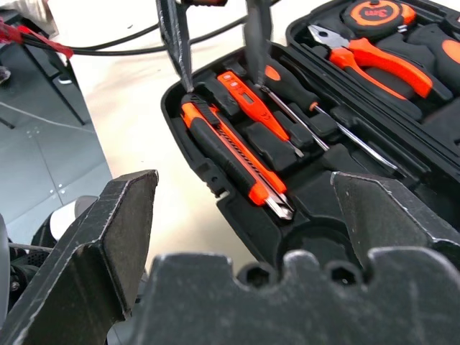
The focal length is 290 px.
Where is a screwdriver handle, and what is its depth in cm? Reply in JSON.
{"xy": [282, 82], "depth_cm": 26.2}
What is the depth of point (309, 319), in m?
0.04
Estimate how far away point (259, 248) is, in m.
0.18
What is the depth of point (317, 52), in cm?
27.4
